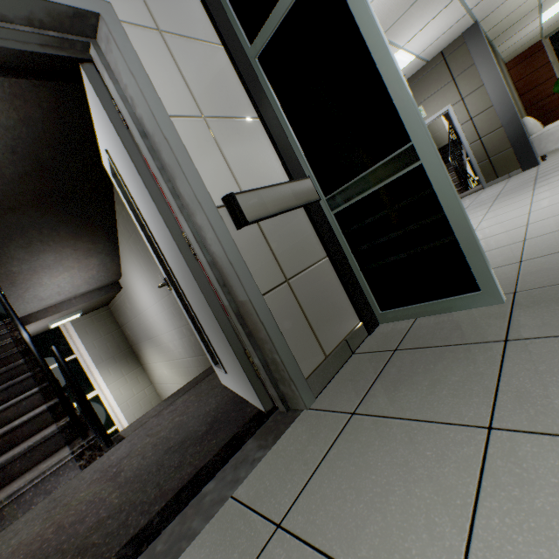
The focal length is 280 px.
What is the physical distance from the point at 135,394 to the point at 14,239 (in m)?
4.25

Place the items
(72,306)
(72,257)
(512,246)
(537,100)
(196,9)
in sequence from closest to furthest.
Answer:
(196,9), (512,246), (72,257), (72,306), (537,100)

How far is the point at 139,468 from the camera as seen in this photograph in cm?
168

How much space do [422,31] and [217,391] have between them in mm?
6973

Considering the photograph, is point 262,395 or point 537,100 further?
point 537,100

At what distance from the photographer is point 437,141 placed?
12.1 meters

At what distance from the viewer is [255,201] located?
5.00ft

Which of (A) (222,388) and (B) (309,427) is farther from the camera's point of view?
(A) (222,388)

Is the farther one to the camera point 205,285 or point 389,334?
point 389,334

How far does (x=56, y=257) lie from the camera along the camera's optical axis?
389cm

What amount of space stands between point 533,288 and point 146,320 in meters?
5.25

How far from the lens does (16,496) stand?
1.85m

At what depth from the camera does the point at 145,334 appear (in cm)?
546

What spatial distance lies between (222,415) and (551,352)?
66.8 inches

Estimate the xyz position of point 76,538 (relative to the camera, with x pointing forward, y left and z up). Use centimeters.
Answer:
(132, 96, -122)

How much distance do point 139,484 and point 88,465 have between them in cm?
98

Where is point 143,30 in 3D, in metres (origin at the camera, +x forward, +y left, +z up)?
(1.43, 0.69, 1.27)

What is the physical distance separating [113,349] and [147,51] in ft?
20.8

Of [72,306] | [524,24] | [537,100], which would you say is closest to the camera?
[72,306]

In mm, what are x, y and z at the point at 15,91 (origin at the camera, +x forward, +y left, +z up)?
(2561, 2421, 1724)

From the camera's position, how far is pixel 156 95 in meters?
1.34

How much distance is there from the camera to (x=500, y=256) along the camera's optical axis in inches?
82.9

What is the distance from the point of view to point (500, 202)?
4.14 metres
